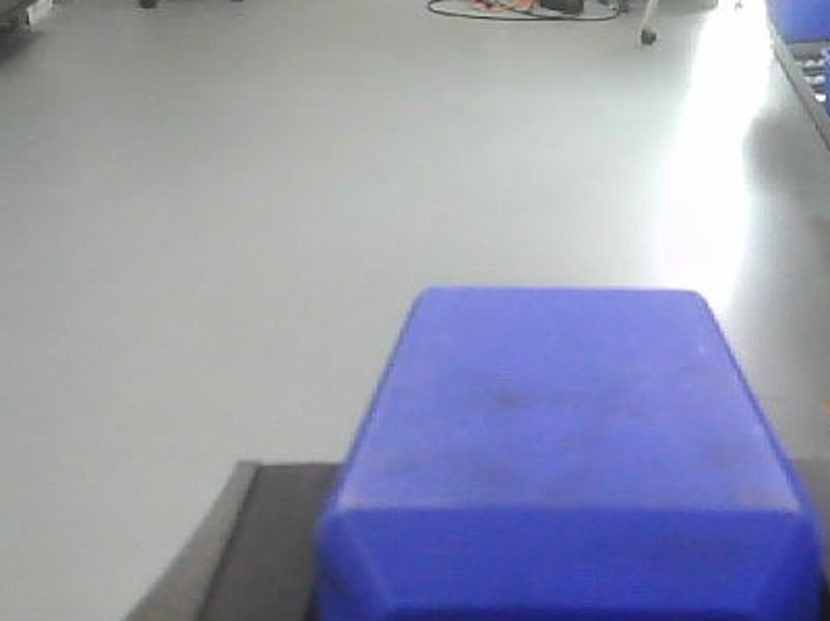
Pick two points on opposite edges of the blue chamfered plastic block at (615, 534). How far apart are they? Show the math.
Real span ~ 3.9 cm
Edges: (317, 534), (818, 534)
Apparent span = 818 - 317 = 501 px
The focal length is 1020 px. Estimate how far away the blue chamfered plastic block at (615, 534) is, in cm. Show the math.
Distance from the camera = focal length * real span / apparent span = 1020 * 3.9 / 501 = 7.9 cm
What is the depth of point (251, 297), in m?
1.994
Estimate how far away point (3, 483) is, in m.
1.564
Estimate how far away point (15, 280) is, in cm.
207.6
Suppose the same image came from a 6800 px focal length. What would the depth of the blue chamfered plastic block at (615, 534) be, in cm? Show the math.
Distance from the camera = focal length * real span / apparent span = 6800 * 3.9 / 501 = 52.9 cm
